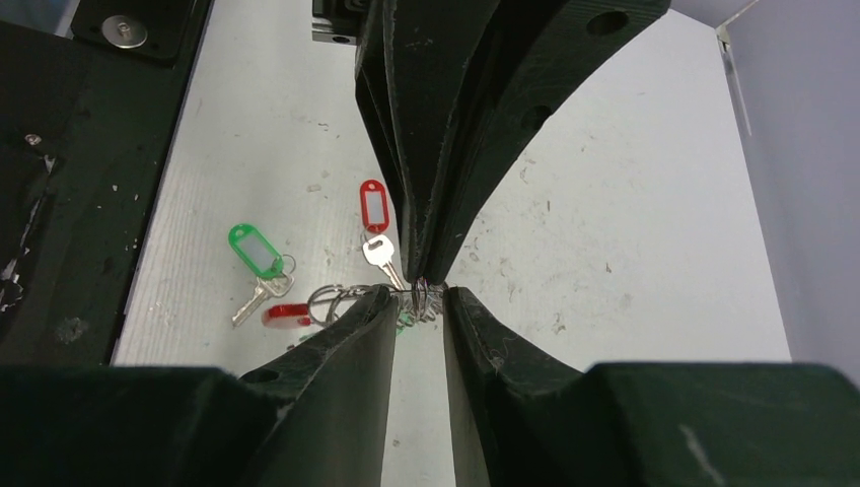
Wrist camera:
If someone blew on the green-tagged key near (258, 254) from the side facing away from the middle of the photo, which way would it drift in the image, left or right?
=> right
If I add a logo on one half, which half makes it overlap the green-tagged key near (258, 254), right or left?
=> left
